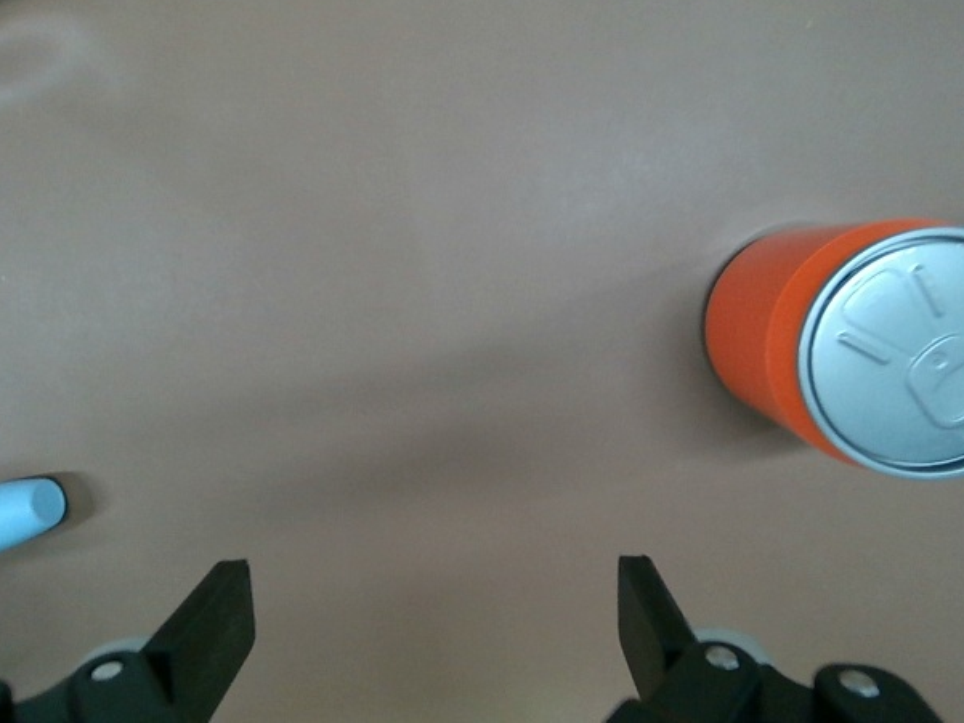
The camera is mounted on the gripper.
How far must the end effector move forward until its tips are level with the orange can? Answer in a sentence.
Counting only the direction the gripper points, the orange can is ahead of the jaw tips by 244 millimetres.
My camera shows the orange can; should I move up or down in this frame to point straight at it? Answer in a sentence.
In this camera frame, the fingers aim at the orange can once they move up.
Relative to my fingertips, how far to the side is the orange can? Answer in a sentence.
The side offset from the fingertips to the orange can works out to 255 millimetres right.
